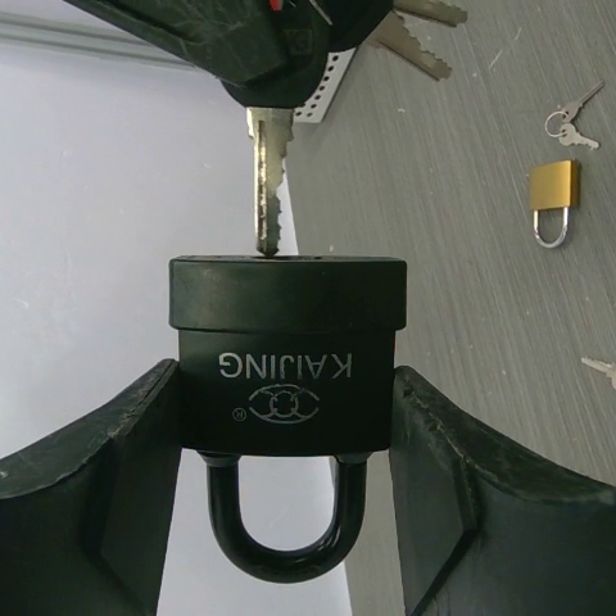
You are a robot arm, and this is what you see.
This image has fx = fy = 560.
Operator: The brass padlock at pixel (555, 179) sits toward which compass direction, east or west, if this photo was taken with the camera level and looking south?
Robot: west
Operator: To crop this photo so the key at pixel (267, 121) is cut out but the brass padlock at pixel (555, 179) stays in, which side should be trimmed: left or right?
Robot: left
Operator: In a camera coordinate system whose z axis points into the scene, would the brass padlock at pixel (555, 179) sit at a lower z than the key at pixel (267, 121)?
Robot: no
